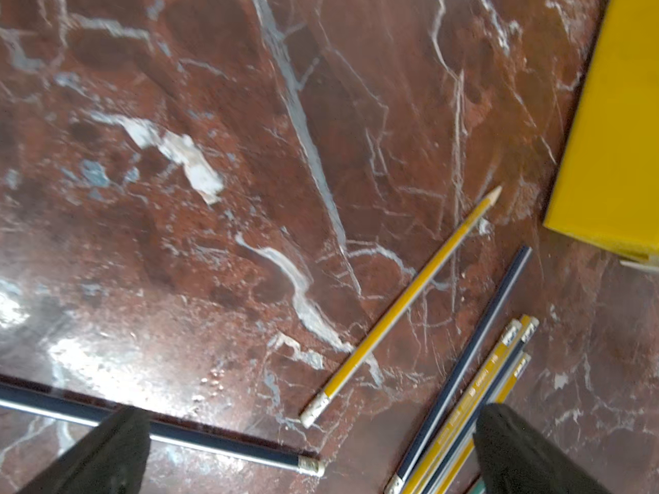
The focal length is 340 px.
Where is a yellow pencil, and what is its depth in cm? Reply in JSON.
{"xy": [420, 282], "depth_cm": 20.6}
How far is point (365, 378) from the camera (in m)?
0.206
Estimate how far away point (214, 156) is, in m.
0.151
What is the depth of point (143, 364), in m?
0.152
